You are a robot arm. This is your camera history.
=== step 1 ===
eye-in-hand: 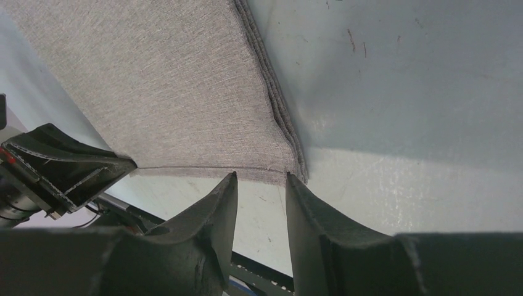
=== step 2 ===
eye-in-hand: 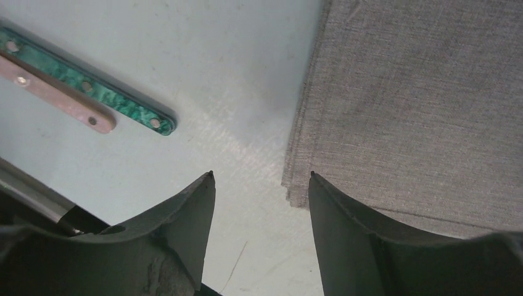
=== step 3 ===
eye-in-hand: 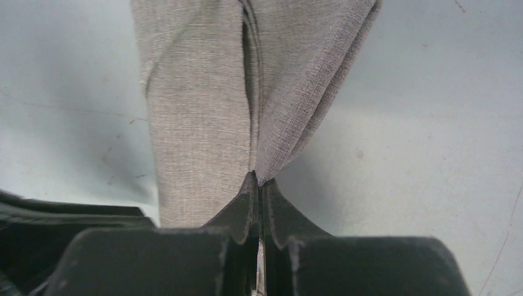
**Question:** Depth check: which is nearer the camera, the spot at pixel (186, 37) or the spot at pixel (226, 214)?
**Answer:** the spot at pixel (226, 214)

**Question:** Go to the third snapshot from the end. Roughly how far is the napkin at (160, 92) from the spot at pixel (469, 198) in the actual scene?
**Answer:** approx. 0.206 metres

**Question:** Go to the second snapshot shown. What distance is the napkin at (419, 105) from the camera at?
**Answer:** approx. 0.151 metres

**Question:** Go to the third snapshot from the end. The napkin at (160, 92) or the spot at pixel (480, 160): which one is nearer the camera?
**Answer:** the spot at pixel (480, 160)

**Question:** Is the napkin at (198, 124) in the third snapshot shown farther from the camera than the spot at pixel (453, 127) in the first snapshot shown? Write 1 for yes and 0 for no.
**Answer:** 1

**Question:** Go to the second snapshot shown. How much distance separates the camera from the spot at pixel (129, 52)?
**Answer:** approx. 0.158 metres

